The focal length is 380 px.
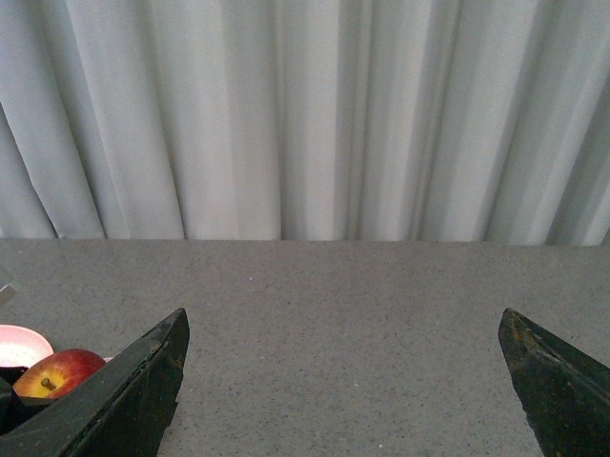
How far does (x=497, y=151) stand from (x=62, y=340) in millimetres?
702

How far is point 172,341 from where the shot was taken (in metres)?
0.09

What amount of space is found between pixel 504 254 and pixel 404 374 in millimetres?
346

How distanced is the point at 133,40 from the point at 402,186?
46.5cm

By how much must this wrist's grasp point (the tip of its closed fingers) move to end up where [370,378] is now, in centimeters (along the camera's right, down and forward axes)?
(6.7, 14.5, 33.6)

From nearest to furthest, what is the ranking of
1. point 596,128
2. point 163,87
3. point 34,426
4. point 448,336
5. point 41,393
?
point 34,426 < point 41,393 < point 448,336 < point 163,87 < point 596,128

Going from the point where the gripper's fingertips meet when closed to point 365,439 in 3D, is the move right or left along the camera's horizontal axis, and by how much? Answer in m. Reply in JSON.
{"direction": "right", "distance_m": 0.052}

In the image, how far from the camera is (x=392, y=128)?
0.62 metres

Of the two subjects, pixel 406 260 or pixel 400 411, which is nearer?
pixel 400 411

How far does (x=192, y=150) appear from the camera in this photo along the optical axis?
621 millimetres

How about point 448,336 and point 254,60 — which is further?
point 254,60

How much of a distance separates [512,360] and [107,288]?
590mm

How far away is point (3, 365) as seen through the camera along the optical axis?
0.44 m

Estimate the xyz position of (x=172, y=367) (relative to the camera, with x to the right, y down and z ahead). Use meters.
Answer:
(-0.031, 0.032, 0.089)

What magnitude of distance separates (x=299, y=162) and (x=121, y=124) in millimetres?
282

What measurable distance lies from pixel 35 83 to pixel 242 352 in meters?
0.48

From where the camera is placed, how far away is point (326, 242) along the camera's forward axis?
0.69 metres

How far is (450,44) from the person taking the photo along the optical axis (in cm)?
58.6

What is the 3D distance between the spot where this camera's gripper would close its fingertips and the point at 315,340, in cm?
40.1

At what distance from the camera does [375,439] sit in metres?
0.37

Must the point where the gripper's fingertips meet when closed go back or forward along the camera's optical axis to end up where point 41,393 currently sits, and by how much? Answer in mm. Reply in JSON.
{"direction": "forward", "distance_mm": 211}

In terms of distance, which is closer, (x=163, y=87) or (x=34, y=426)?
(x=34, y=426)

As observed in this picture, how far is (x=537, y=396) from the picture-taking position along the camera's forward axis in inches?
3.36

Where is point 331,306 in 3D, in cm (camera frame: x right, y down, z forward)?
(3.7, 10.4, 54.0)

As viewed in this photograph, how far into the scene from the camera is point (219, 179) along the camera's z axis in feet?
2.09

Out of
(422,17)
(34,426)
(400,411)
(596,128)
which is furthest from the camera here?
(596,128)

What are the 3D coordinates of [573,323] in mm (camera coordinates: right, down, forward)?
(370, 125, 519)
